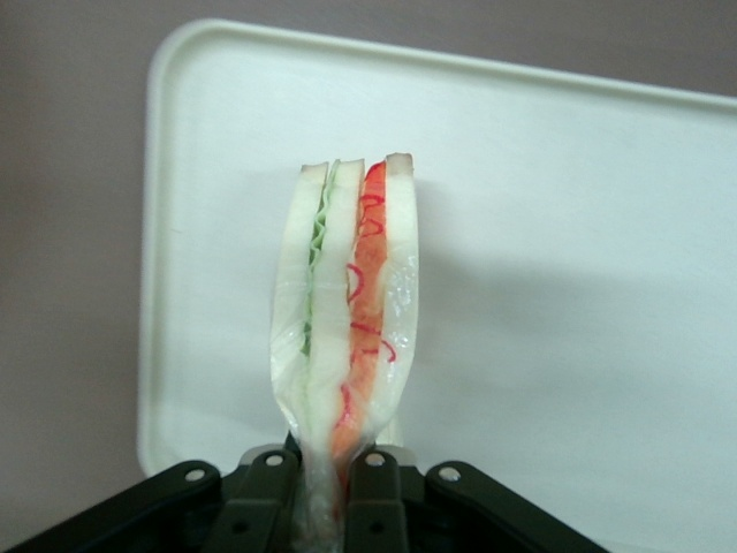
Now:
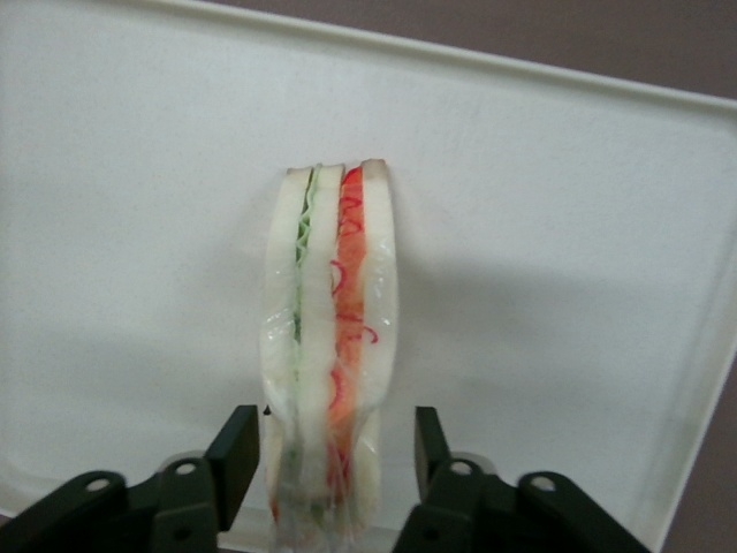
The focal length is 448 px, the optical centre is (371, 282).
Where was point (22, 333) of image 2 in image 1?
[200, 339]
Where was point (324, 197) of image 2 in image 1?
moved
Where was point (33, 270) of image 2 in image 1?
[214, 283]
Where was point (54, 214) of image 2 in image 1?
[236, 234]
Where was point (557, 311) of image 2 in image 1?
[702, 323]
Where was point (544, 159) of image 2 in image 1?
[698, 180]
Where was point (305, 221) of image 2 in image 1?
moved
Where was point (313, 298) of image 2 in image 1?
moved
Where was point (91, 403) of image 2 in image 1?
[256, 403]
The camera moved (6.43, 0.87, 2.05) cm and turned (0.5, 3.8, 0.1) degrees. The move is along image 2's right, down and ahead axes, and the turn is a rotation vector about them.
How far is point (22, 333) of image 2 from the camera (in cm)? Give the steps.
In image 1: (200, 339)
Lens distortion: small
Without the rotation = (200, 339) rotated by (-0.5, -3.8, -0.1) degrees = (165, 345)
Shift in x = 165 − 22 = 143 px
Pixels from centre = 165 − 371 = -206 px
Depth = (focal length × move right − pixels from centre × move ahead) ÷ shift = (448 × 6.43 − (-206) × 2.05) ÷ 143 = (2880.64 − (-422.3)) ÷ 143 = 3302.94 ÷ 143 = 23.1 cm
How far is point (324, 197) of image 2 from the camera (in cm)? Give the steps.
In image 1: it moved, so can't triangulate
Depth ≈ 17.7 cm
